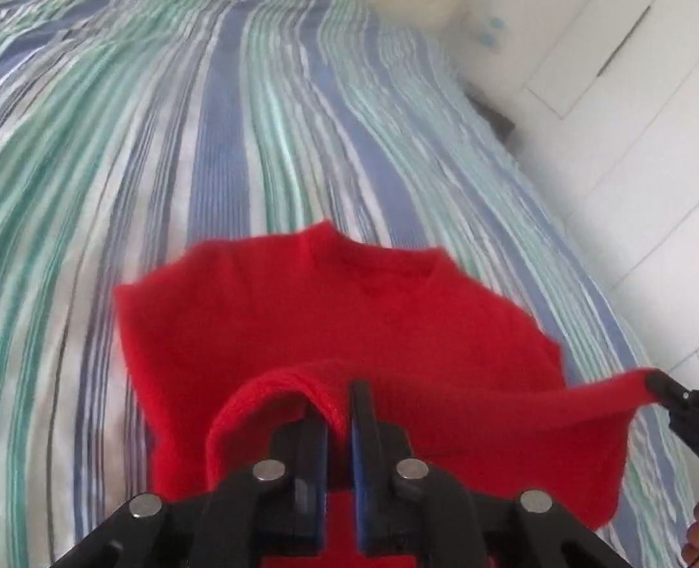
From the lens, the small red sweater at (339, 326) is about 28.8 centimeters away.
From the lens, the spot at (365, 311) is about 31.3 centimeters away.
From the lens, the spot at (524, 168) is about 175.1 centimeters away.
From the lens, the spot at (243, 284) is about 26.5 centimeters away.
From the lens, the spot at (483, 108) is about 149.7 centimeters away.
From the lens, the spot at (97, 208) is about 24.9 centimeters away.
